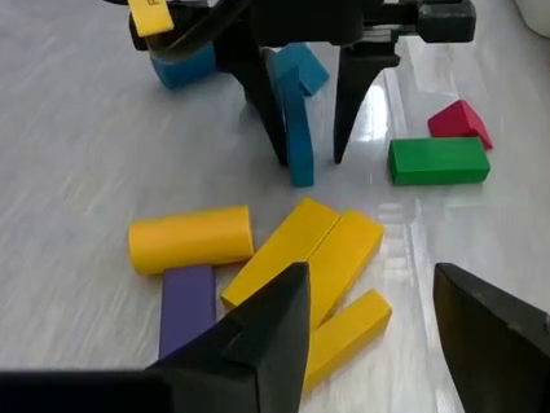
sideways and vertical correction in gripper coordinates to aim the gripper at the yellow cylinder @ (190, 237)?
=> Left: 0.082 metres, down: 0.033 metres.
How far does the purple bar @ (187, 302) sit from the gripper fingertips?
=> 0.130 metres.
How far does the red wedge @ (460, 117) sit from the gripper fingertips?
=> 0.212 metres.
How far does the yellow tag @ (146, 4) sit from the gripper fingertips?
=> 0.152 metres.
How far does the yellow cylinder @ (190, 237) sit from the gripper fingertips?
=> 0.134 metres.
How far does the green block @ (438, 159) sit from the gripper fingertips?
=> 0.176 metres.
